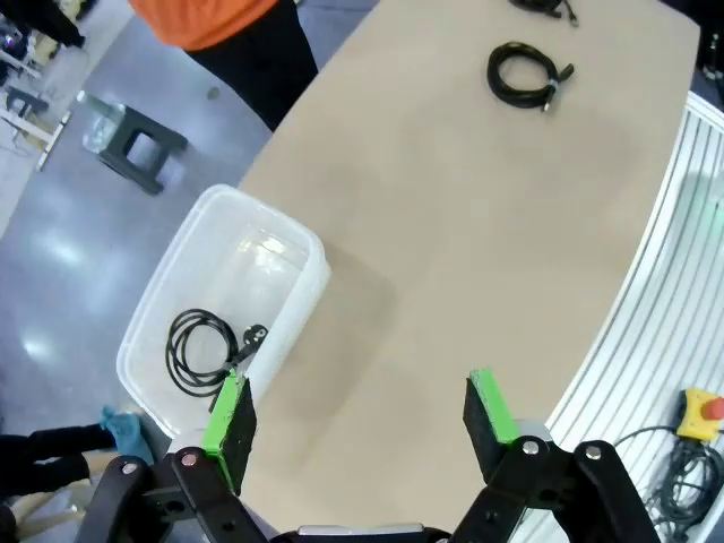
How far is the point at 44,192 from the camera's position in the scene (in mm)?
2216

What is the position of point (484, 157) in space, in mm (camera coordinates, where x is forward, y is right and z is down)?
(570, 183, -178)

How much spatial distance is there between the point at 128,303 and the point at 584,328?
76.87 inches

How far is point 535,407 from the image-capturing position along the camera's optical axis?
486mm

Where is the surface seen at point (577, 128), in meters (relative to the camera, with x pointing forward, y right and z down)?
(0.541, 0.333, -0.231)

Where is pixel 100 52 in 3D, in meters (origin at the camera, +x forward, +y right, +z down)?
(2.413, -2.054, -1.782)

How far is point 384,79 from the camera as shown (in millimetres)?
641

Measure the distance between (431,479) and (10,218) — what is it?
11.220ft

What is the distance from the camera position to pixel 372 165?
613 millimetres

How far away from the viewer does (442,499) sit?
0.490m

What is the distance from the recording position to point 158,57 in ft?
7.055

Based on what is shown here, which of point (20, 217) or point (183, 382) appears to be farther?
point (20, 217)

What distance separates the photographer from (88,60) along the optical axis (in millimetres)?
2442

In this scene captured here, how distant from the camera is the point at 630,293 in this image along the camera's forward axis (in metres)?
0.594

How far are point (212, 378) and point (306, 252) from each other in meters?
0.240

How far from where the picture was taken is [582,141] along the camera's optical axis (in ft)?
1.754

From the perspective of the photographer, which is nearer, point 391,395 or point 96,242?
point 391,395

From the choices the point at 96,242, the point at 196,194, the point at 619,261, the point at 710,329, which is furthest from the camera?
the point at 96,242

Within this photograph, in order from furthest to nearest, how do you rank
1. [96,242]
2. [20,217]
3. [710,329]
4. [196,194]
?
1. [20,217]
2. [96,242]
3. [196,194]
4. [710,329]

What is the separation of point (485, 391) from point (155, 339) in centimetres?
57.9

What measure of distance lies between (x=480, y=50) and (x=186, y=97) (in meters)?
1.909

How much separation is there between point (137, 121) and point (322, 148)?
1443 millimetres

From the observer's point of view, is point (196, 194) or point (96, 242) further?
point (96, 242)
